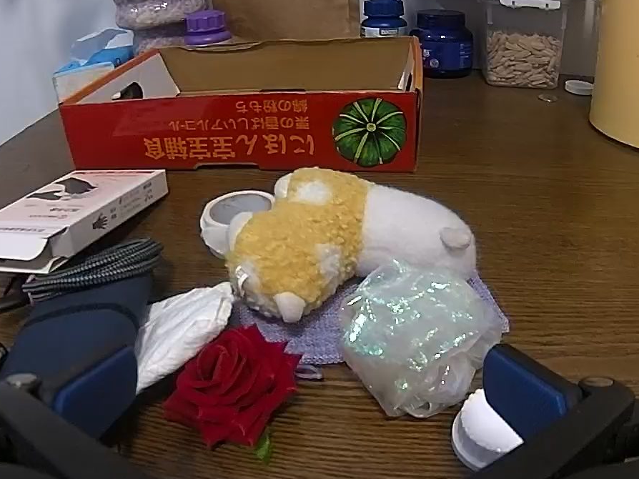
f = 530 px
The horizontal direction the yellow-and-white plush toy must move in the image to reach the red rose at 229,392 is left.
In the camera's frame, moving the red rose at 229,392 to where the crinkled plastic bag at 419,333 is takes 7.6 cm to the right, 2.6 cm up and 0.6 cm back.
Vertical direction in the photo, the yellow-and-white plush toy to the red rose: down.
